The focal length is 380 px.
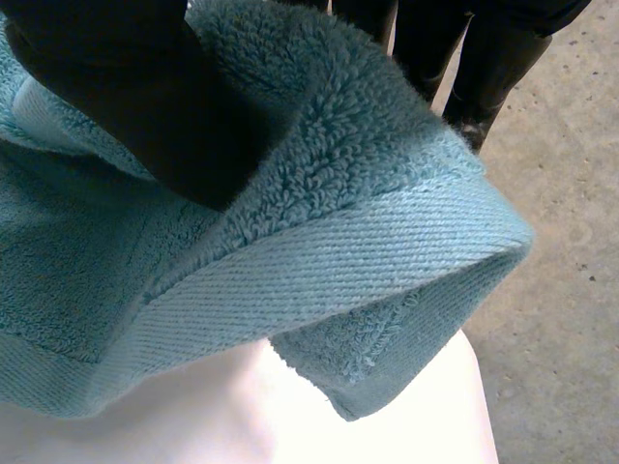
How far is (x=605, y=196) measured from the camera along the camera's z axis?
546 millimetres

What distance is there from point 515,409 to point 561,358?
0.123m

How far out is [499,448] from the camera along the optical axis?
682mm

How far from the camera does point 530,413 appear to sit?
65.1cm

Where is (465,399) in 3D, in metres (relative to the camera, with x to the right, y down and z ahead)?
(0.195, 0.208, 0.461)

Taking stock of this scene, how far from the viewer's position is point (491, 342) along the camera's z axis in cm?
64.4

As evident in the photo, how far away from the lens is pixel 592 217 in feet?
1.826

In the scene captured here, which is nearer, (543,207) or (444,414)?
(444,414)

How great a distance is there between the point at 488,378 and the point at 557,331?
0.139 meters

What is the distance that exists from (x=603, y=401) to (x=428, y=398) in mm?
438

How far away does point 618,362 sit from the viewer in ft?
1.945

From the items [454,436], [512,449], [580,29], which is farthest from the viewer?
[512,449]

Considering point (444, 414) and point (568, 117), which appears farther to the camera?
point (568, 117)

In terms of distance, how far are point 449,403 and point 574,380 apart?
0.353 m

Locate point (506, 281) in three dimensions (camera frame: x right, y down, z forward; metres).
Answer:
(0.324, 0.086, 0.614)

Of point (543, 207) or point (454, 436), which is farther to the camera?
point (543, 207)

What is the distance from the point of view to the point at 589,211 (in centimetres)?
55.6

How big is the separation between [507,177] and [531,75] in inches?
5.74

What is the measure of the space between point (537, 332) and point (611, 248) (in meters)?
0.169

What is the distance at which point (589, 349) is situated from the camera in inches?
23.63

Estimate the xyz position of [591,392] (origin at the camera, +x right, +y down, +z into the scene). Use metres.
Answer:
(0.465, 0.268, 0.615)

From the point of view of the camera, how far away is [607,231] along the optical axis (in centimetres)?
55.5

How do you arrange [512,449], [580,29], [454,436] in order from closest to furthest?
[454,436] → [580,29] → [512,449]
